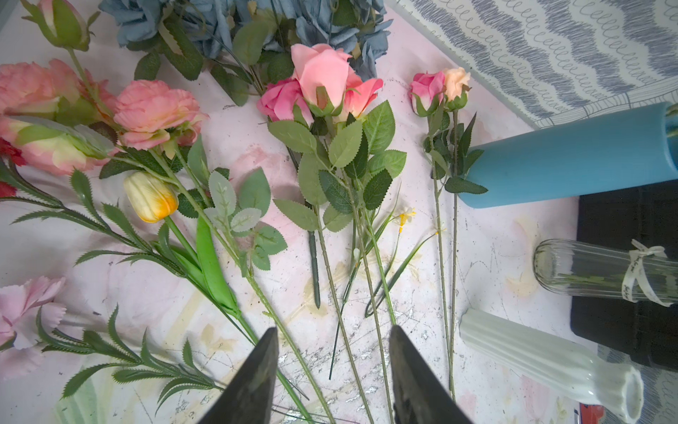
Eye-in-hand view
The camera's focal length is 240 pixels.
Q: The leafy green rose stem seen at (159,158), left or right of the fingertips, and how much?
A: 6.0 inches left
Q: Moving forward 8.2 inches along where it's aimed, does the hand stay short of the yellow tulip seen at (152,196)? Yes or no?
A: no
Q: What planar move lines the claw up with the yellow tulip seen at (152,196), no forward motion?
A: 6.2 inches left and 0.1 inches up
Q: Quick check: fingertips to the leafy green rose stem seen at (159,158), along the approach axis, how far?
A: 5.5 inches
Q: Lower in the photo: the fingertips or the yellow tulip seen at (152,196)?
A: the fingertips
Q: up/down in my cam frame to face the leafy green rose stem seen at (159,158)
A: up
